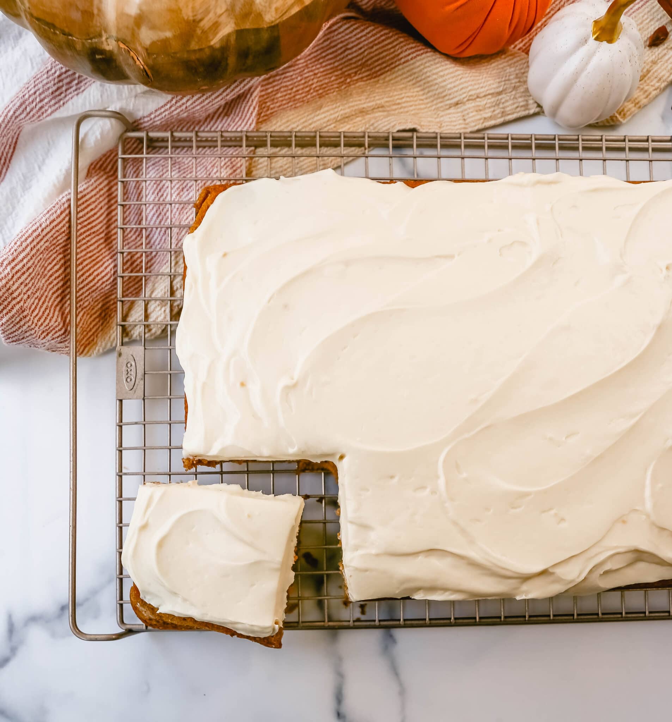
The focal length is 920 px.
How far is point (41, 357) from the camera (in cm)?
57.1
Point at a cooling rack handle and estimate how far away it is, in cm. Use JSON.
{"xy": [75, 374], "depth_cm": 53.7}
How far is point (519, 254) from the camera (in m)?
0.486
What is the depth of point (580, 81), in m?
0.530
